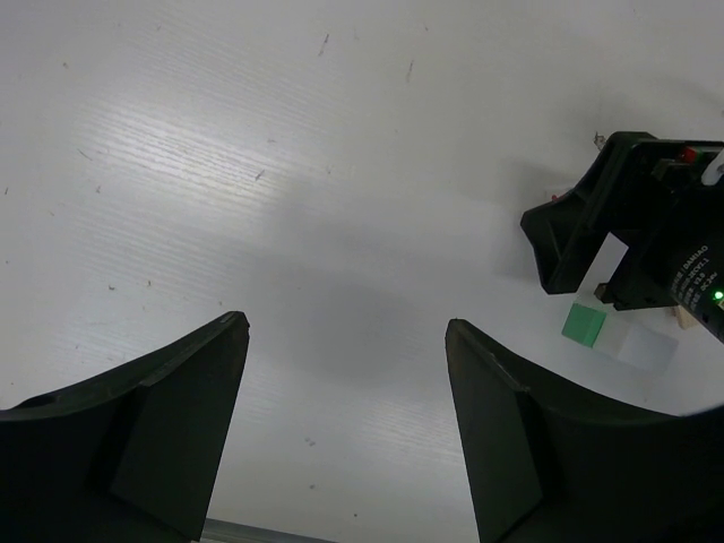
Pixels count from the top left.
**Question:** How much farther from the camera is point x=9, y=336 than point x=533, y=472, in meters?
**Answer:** Around 0.235m deeper.

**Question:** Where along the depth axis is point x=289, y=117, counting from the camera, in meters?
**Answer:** Looks like 0.316m.

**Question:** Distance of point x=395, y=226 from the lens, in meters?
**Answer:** The camera is 0.341m from point x=395, y=226.

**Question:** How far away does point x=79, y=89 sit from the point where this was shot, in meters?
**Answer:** It's 0.292m away.

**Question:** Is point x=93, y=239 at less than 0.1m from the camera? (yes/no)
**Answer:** no

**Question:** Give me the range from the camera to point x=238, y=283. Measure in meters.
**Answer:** Roughly 0.328m from the viewpoint.

